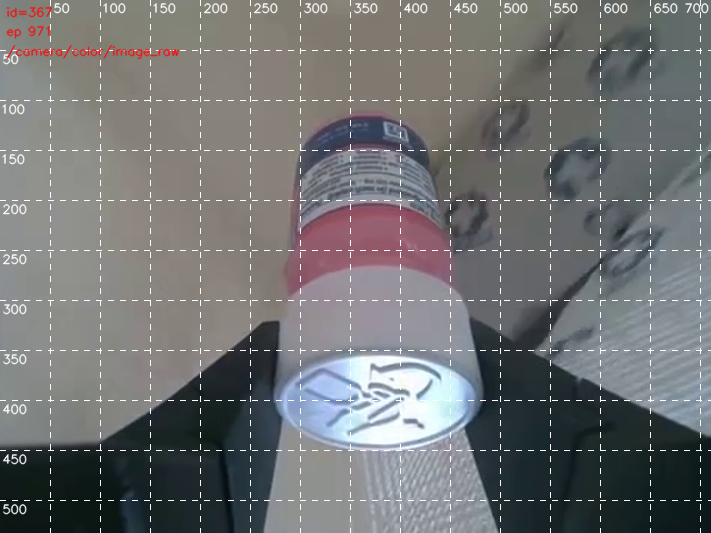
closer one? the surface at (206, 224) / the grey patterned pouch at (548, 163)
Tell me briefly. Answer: The grey patterned pouch at (548, 163) is closer to the camera.
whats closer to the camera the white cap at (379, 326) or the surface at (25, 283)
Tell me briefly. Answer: Going with the white cap at (379, 326).
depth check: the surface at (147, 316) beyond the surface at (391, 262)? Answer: yes
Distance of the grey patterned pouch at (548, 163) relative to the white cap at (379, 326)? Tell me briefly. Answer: About 5.9 inches apart.
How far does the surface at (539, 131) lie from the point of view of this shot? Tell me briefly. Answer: I'd say 8.3 inches.
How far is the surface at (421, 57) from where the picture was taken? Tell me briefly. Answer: Roughly 9.2 inches from the viewpoint.
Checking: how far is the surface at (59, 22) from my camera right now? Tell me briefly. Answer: The depth is 8.0 inches.
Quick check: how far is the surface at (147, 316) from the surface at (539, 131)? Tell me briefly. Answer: roughly 9.3 inches
